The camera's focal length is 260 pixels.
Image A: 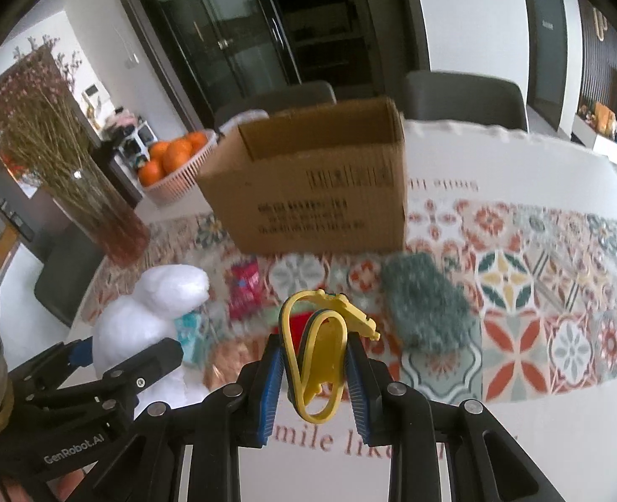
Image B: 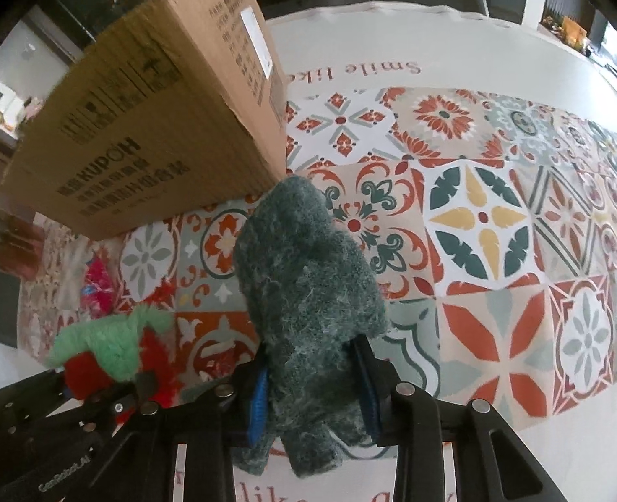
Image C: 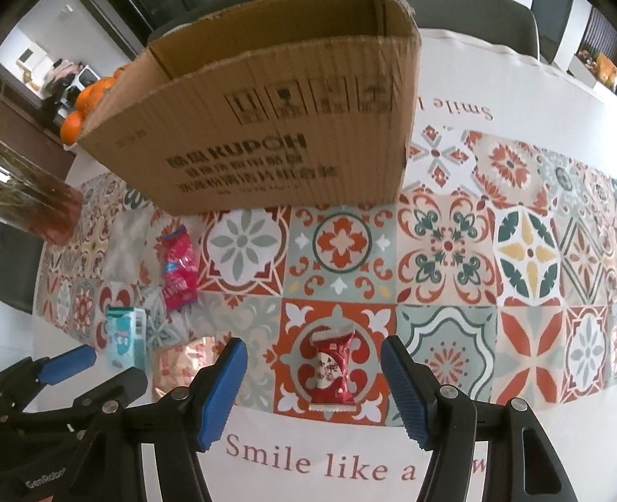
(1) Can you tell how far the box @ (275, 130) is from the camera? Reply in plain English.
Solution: The distance from the camera to the box @ (275, 130) comes out to 13.7 cm.
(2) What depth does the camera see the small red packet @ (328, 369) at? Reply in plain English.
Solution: Relative to the camera, the small red packet @ (328, 369) sits at a depth of 17.2 cm.
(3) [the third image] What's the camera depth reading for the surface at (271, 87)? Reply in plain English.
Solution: Measured from the camera, the surface at (271, 87) is 10.6 cm away.
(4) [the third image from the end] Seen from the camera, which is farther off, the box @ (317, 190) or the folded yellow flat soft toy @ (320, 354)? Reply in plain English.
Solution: As for the box @ (317, 190) and the folded yellow flat soft toy @ (320, 354), the farther away is the box.
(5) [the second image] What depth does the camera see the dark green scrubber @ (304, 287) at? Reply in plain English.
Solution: Relative to the camera, the dark green scrubber @ (304, 287) sits at a depth of 9.1 cm.
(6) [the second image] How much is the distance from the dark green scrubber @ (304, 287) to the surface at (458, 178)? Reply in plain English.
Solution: The dark green scrubber @ (304, 287) and the surface at (458, 178) are 14.6 cm apart.
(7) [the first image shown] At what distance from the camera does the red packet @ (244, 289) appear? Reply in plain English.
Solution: From the lens, the red packet @ (244, 289) is about 31.9 cm away.
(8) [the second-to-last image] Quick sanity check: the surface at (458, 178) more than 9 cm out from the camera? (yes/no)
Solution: yes
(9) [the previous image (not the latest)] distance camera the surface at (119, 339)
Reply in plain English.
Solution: The camera sees the surface at (119, 339) at a depth of 10.8 cm.
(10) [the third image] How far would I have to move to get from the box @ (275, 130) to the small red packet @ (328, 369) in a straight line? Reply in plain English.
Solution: A straight line from the box @ (275, 130) to the small red packet @ (328, 369) would be 16.2 cm long.
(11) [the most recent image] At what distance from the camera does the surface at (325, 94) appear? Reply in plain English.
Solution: The surface at (325, 94) has a depth from the camera of 10.9 cm.
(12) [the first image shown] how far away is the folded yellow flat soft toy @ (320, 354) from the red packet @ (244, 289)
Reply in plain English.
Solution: The Euclidean distance from the red packet @ (244, 289) to the folded yellow flat soft toy @ (320, 354) measures 22.3 cm.
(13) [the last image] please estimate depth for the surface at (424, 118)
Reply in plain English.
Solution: Looking through the camera, the surface at (424, 118) is about 24.4 cm away.
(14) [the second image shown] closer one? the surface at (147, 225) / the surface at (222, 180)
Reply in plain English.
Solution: Weighing the surface at (147, 225) against the surface at (222, 180) for camera distance, the nearer is the surface at (222, 180).
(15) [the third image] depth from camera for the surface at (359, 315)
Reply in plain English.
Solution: The z-distance from the camera to the surface at (359, 315) is 19.8 cm.
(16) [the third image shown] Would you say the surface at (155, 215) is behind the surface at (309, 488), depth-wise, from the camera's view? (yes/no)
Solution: yes
